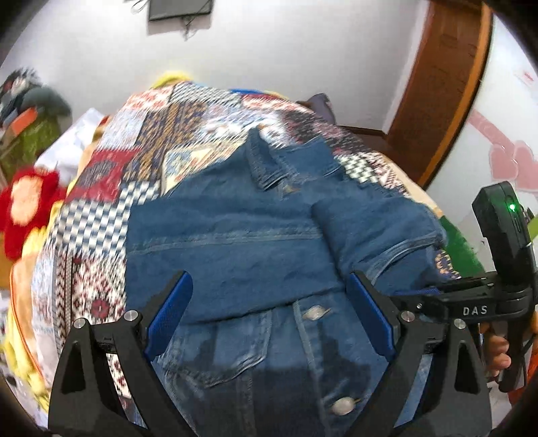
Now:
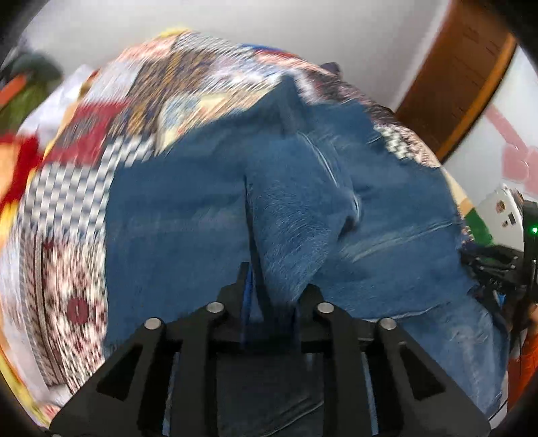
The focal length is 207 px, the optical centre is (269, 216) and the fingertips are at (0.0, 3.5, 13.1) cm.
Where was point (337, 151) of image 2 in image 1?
[297, 185]
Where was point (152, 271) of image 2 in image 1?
[159, 277]
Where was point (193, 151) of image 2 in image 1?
[187, 193]
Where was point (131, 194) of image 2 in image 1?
[144, 225]
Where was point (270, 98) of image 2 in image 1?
[240, 151]
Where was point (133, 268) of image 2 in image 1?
[145, 276]
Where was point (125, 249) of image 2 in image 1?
[139, 263]
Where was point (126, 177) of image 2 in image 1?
[140, 213]
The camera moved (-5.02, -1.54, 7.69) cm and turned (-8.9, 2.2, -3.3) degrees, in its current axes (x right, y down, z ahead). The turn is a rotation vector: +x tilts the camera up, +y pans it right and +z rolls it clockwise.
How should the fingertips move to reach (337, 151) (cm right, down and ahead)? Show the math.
Same point in image 1: (297, 185)
Lens distortion: too large to triangulate
Depth ≈ 24.3 cm
Right of the camera ≈ 8.6 cm
Down from the camera ≈ -8.3 cm
From the fingertips = (right, down, depth) - fingertips = (8.6, -8.3, 24.3) - (0.0, 3.5, 13.1) = (8.6, -11.8, 11.2) cm
Would closing now pinch that exact spot? no
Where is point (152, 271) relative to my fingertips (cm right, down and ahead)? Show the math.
Same point in image 1: (159, 277)
Lens distortion: too large to triangulate
Depth ≈ 14.4 cm
Right of the camera ≈ -9.5 cm
Down from the camera ≈ 4.4 cm
From the fingertips = (right, down, depth) - fingertips = (-9.5, 4.4, 14.4) - (0.0, 3.5, 13.1) = (-9.5, 0.9, 1.3) cm
Would closing now pinch that exact spot? no
